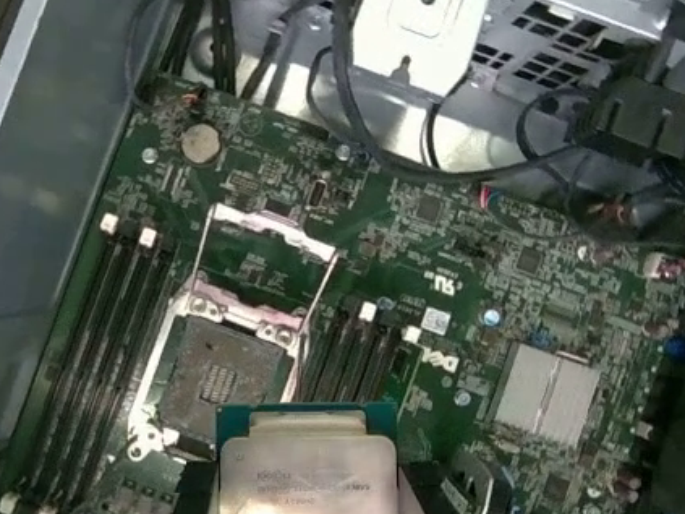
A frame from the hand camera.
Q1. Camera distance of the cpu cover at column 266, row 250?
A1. approximately 13.0 inches

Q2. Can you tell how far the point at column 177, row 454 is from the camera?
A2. approximately 12.6 inches

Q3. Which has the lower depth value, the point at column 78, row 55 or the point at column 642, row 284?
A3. the point at column 78, row 55

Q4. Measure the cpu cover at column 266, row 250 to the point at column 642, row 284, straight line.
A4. approximately 7.7 inches

